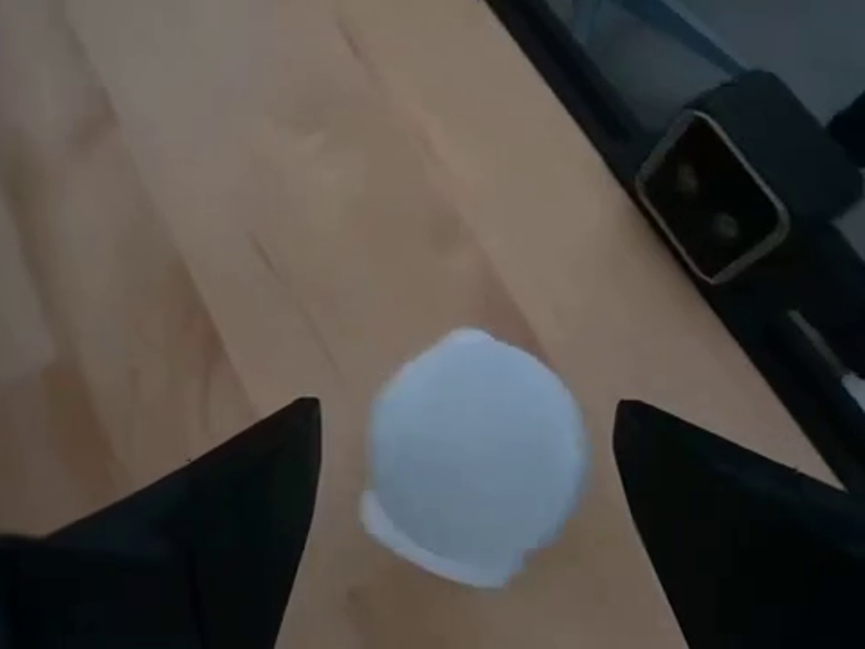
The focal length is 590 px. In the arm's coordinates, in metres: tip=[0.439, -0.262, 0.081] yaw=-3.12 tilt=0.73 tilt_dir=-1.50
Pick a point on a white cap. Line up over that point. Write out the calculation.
White cap: at (476, 420)
Spot straight below the gripper: (479, 431)
Gap right in the picture ≈ 0.000 m
Gap up in the picture ≈ 0.001 m
Picture right, in the arm's axes = (cos(yaw), sin(yaw)) = (cos(-3.12), sin(-3.12)) = (-1.000, -0.022)
Picture up, in the arm's axes = (-sin(yaw), cos(yaw)) = (0.022, -1.000)
Move = gap right × picture right + gap up × picture up = 0.000 × (-1.000, -0.022) + 0.001 × (0.022, -1.000) = (0.000, -0.001) m
Goal = tip + move = (0.439, -0.262) + (0.000, -0.001) = (0.439, -0.263) m
Distance to move = √(0.000² + (-0.001)²) = 0.001 m
Lined up to begin with (within 0.02 m)? 0.001 < 0.02, so yes
